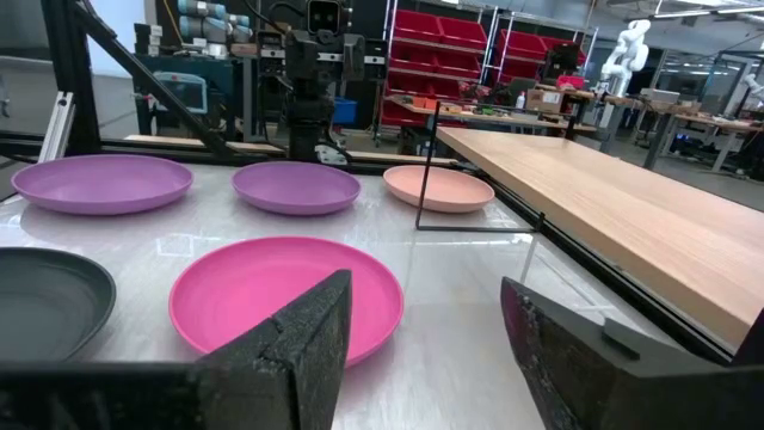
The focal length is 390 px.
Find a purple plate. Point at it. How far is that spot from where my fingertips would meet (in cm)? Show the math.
Where the fingertips would meet: at (421, 282), depth ≈ 10.9 cm
Purple plate: at (288, 186), depth ≈ 60.4 cm
Ahead = object depth − fingertip depth = 60.4 − 10.9 = 49.5 cm
Right of the fingertips ≈ -16.0 cm
Down from the fingertips ≈ -6.5 cm
Straight-line distance = √(ahead² + right² + down²) = √(49.5² + (-16.0)² + (-6.5)²) = 52.4 cm
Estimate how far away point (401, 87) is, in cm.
403.2
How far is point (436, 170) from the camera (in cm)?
74.3
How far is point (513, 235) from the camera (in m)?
0.570
